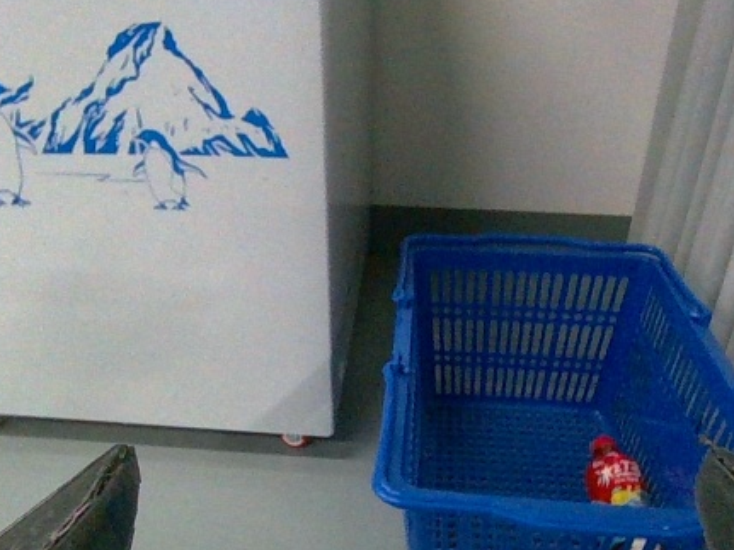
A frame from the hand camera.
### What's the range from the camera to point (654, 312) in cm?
80.9

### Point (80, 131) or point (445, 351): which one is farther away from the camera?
point (445, 351)

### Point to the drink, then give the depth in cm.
(613, 474), 76.0 centimeters

